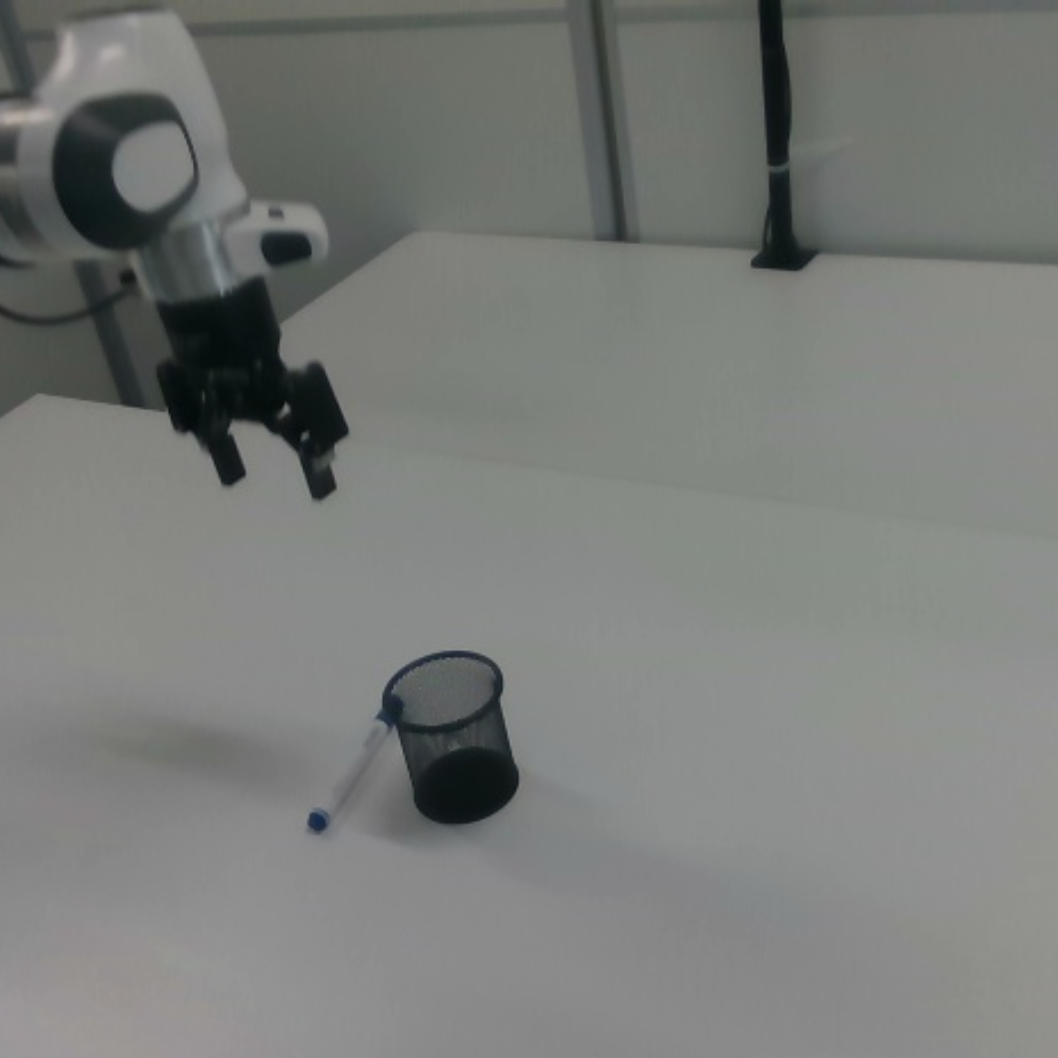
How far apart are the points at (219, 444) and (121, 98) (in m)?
0.295
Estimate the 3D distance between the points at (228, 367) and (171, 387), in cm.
9.3
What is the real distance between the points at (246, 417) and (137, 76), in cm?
25.2
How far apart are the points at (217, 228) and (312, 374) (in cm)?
11.7
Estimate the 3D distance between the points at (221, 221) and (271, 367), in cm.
10.9
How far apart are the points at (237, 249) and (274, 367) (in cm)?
9.1
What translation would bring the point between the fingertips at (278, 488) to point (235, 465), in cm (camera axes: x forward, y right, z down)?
1.9, -3.7, -1.8
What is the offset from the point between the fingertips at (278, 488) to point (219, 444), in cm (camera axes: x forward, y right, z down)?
0.2, -4.5, -3.3
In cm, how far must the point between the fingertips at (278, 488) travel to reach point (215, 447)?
5.7
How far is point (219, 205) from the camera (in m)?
0.900
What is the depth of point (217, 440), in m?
1.041
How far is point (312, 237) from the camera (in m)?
0.928
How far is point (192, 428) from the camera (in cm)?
104.2
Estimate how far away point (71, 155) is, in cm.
78.1
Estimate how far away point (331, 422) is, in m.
0.981
